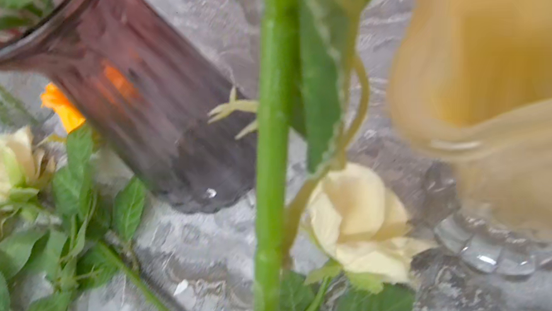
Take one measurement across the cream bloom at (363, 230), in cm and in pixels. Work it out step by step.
Physical size ~ 5.1 cm
Edges: (333, 258), (398, 199)
Size in the image = sqrt((398 - 333)**2 + (258 - 199)**2) = 88 px
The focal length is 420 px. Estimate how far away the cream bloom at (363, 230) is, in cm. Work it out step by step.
Distance from the camera = focal length * physical size / size in the image = 420 * 5.1 / 88 = 24.3 cm
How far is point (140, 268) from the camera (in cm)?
34.0
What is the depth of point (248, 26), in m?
0.409
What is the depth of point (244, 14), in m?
0.417
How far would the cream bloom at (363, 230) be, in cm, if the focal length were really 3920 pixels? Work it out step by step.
Distance from the camera = focal length * physical size / size in the image = 3920 * 5.1 / 88 = 227.2 cm
